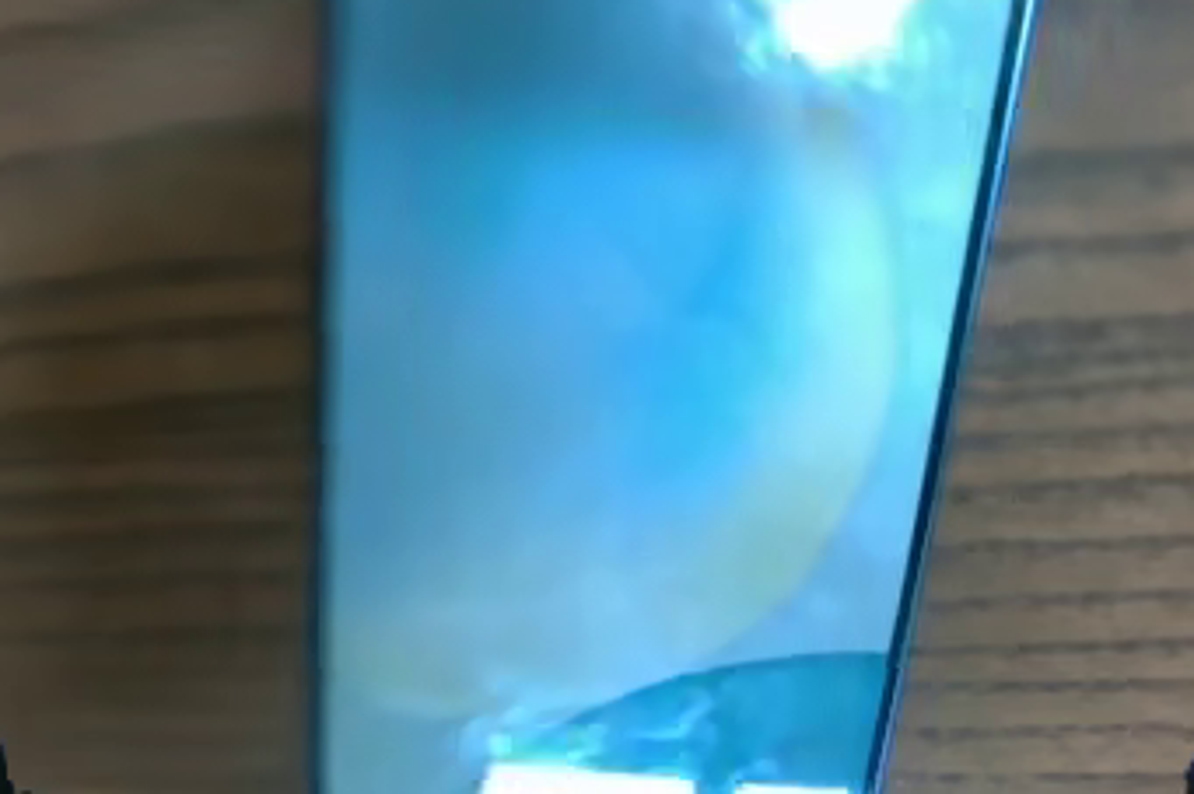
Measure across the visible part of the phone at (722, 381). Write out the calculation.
Actual size ≈ 7.1 cm
Endpoints: (323, 366), (949, 391)
Apparent size = √((949 − 323)² + (391 − 366)²) = 626 px
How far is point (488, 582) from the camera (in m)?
0.14
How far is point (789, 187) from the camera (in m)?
0.12
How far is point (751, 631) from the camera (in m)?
0.14
